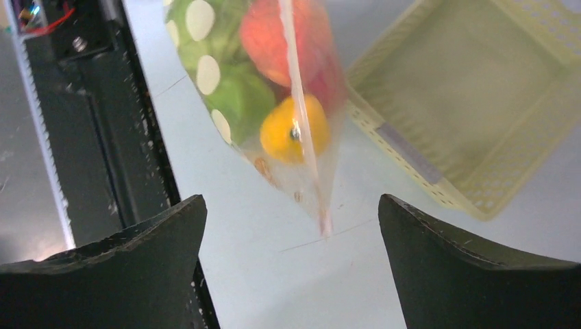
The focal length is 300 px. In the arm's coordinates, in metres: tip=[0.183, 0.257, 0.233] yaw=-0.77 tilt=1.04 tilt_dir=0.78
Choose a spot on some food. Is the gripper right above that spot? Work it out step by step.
Food: pixel (279, 133)
Spot straight below the gripper: (286, 206)
Error right in the image ≈ -0.006 m
Error up in the image ≈ 0.043 m
Image right, in the arm's axes = (cos(yaw), sin(yaw)) = (cos(-0.77), sin(-0.77)) = (0.718, -0.696)
Image up, in the arm's axes = (-sin(yaw), cos(yaw)) = (0.696, 0.718)
Move = error right · image right + error up · image up = -0.006 · (0.718, -0.696) + 0.043 · (0.696, 0.718) = (0.026, 0.035) m
New position = tip + move = (0.183, 0.257) + (0.026, 0.035) = (0.209, 0.292) m
Distance to move = √(0.026² + 0.035²) = 0.044 m
Lined up (within 0.02 m)? 0.044 ≥ 0.02, so no
